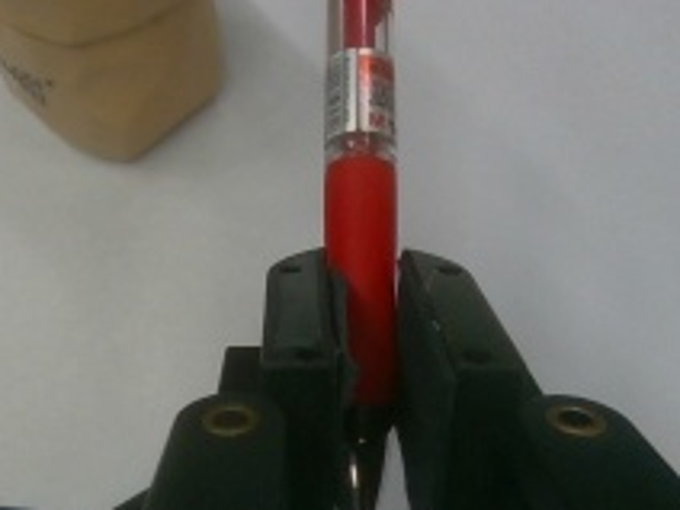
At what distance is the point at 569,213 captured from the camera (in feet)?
0.807

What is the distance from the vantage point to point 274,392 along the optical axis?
0.253 feet

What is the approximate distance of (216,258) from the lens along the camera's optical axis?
0.749ft

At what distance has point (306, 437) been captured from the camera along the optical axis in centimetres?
7.8

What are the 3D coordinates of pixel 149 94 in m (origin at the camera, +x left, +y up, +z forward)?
(0.060, 0.050, 0.217)

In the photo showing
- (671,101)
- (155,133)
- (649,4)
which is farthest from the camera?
(649,4)

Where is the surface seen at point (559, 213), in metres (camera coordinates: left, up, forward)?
(-0.075, 0.014, 0.246)

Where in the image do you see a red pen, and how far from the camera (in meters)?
(364, 133), 0.100 meters

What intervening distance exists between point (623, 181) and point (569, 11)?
0.083m

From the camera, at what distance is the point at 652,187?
0.253 metres

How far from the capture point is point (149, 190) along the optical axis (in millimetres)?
239

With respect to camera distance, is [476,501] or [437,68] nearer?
[476,501]

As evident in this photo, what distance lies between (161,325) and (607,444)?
16.9 centimetres

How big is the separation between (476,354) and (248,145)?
185mm

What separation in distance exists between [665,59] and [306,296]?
0.808 ft

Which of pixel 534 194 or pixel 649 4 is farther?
pixel 649 4

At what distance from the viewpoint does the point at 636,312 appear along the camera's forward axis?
0.753 feet

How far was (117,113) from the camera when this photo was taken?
0.711 ft
